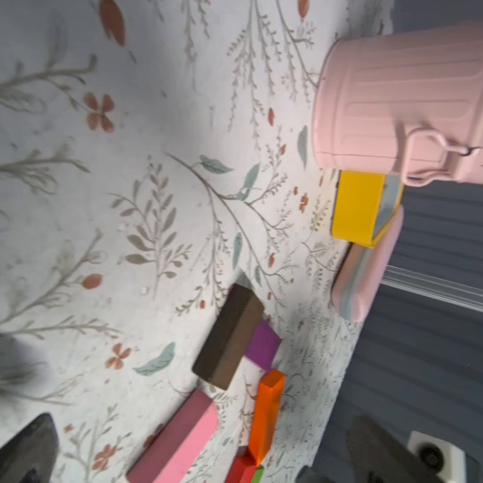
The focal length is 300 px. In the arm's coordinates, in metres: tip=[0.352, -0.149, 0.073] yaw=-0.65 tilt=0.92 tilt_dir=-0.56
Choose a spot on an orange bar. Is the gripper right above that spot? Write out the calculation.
Orange bar: pixel (271, 386)
Going straight down, the gripper lands at: (103, 357)
Gap right in the image ≈ 0.150 m
Gap up in the image ≈ -0.121 m
Image right, in the arm's axes = (cos(yaw), sin(yaw)) = (cos(-0.65), sin(-0.65)) = (0.796, -0.605)
Image up, in the arm's axes = (-sin(yaw), cos(yaw)) = (0.605, 0.796)
Move = gap right × image right + gap up × image up = 0.150 × (0.796, -0.605) + (-0.121) × (0.605, 0.796) = (0.046, -0.187) m
New position = tip + move = (0.352, -0.149) + (0.046, -0.187) = (0.398, -0.336) m
Distance to move = √(0.046² + (-0.187)²) = 0.193 m
Lined up (within 0.02 m)? 0.193 ≥ 0.02, so no
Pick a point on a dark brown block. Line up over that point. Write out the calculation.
Dark brown block: pixel (230, 336)
Going straight down, the gripper lands at: (103, 357)
Gap right in the image ≈ 0.074 m
Gap up in the image ≈ -0.025 m (as if seen from straight overhead; perspective puts the point's pixel above the landing spot)
Image right, in the arm's axes = (cos(yaw), sin(yaw)) = (cos(-0.65), sin(-0.65)) = (0.796, -0.605)
Image up, in the arm's axes = (-sin(yaw), cos(yaw)) = (0.605, 0.796)
Move = gap right × image right + gap up × image up = 0.074 × (0.796, -0.605) + (-0.025) × (0.605, 0.796) = (0.044, -0.065) m
New position = tip + move = (0.352, -0.149) + (0.044, -0.065) = (0.396, -0.214) m
Distance to move = √(0.044² + (-0.065)²) = 0.078 m
Lined up to begin with (within 0.02 m)? 0.078 ≥ 0.02, so no
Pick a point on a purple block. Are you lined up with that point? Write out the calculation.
Purple block: pixel (265, 342)
Going straight down, the gripper lands at: (103, 357)
Gap right in the image ≈ 0.123 m
Gap up in the image ≈ -0.057 m (as if seen from straight overhead; perspective puts the point's pixel above the landing spot)
Image right, in the arm's axes = (cos(yaw), sin(yaw)) = (cos(-0.65), sin(-0.65)) = (0.796, -0.605)
Image up, in the arm's axes = (-sin(yaw), cos(yaw)) = (0.605, 0.796)
Move = gap right × image right + gap up × image up = 0.123 × (0.796, -0.605) + (-0.057) × (0.605, 0.796) = (0.063, -0.120) m
New position = tip + move = (0.352, -0.149) + (0.063, -0.120) = (0.415, -0.269) m
Distance to move = √(0.063² + (-0.120)²) = 0.136 m
Lined up (within 0.02 m)? 0.136 ≥ 0.02, so no
